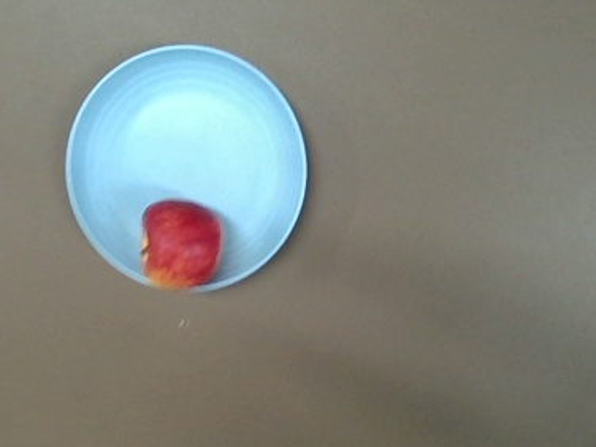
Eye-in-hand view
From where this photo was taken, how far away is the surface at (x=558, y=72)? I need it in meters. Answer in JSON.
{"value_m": 0.519}
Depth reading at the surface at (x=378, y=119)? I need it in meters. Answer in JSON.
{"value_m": 0.523}
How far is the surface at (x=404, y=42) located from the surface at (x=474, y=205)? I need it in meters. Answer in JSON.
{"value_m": 0.145}
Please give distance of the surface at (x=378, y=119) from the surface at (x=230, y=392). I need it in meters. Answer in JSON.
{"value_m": 0.274}
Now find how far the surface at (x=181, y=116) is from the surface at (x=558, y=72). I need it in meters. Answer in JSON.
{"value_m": 0.304}
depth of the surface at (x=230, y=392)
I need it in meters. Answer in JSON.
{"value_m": 0.555}
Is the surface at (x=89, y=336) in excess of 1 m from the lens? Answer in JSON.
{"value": false}
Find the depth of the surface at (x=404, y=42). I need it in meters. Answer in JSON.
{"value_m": 0.515}
